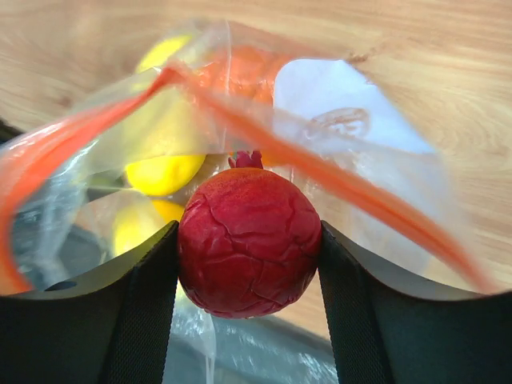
The estimated width of the small red fruit at column 250, row 234 is 6 cm.
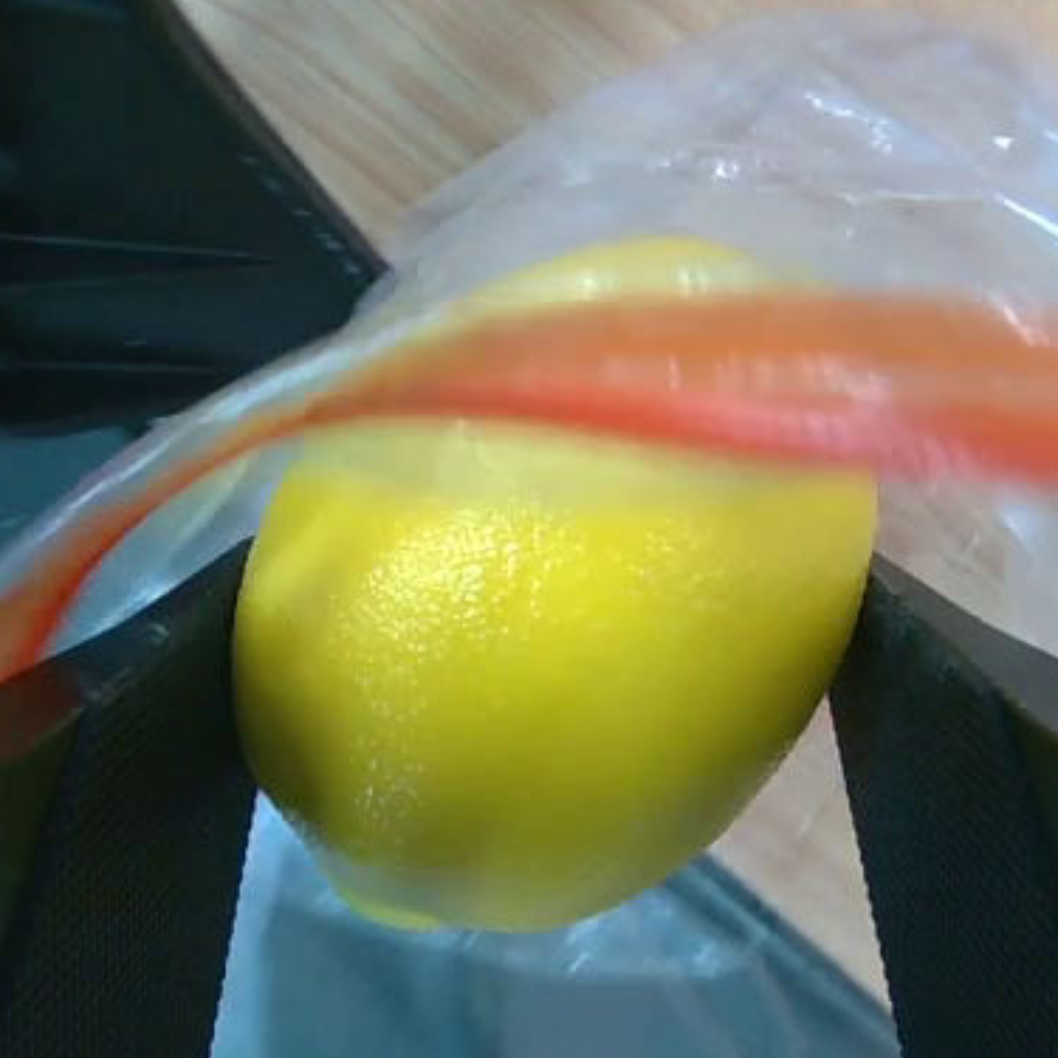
The estimated width of the yellow lemon at column 534, row 650 is 6 cm.
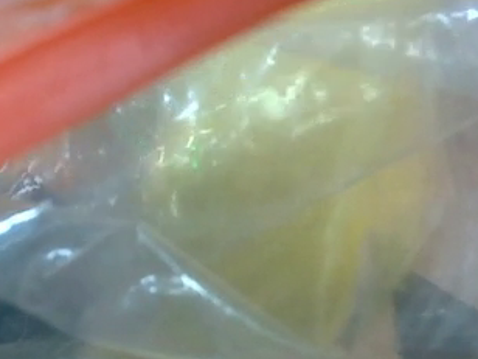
The estimated width of the long yellow fake fruit at column 273, row 126 is 7 cm.
